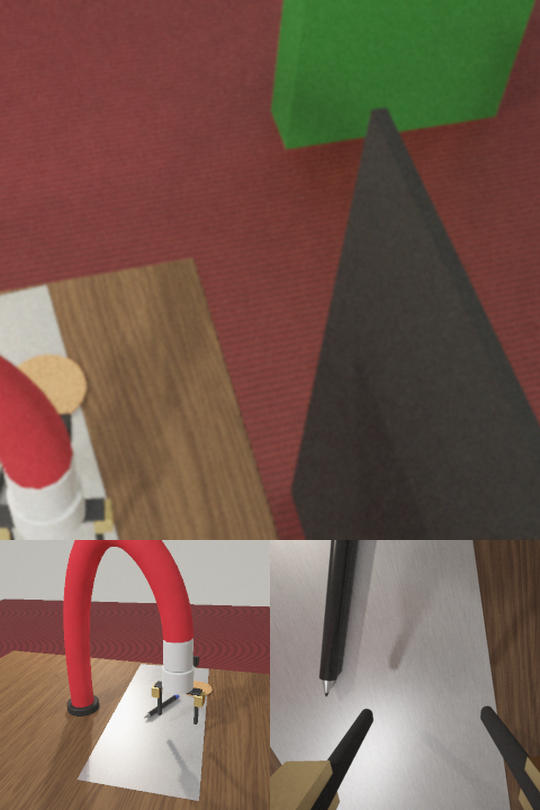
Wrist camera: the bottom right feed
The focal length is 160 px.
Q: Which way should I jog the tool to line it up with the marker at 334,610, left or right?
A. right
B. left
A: B
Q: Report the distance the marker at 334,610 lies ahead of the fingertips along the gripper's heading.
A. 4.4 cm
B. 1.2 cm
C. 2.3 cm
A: C
